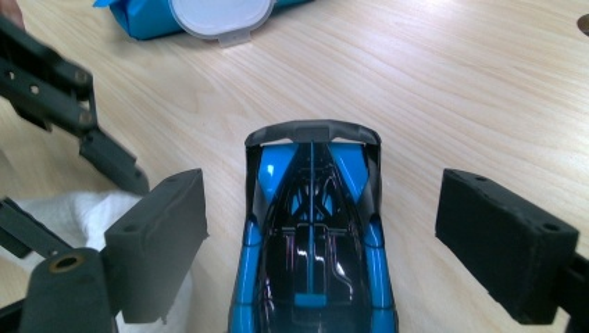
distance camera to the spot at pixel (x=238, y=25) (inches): 10.0
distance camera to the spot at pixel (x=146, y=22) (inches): 10.2
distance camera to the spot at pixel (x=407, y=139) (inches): 7.3
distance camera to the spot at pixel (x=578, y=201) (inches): 6.1
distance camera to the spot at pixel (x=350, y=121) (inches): 7.8
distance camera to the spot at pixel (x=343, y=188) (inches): 5.3
